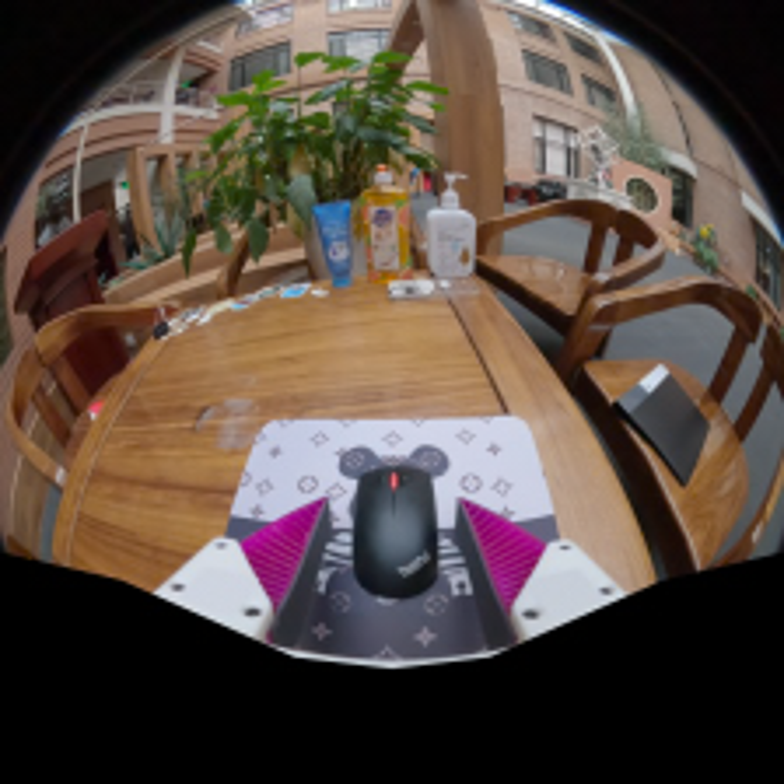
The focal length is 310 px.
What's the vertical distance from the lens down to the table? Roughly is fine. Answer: 21 cm
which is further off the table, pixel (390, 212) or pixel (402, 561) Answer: Pixel (390, 212)
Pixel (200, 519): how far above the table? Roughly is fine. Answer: 0 cm
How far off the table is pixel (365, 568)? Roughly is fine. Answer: 2 cm
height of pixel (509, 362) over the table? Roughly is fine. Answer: 0 cm
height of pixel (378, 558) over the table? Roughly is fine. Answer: 3 cm
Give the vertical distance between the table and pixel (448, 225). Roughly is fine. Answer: 10 cm
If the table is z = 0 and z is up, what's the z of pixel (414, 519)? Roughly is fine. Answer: 3 cm
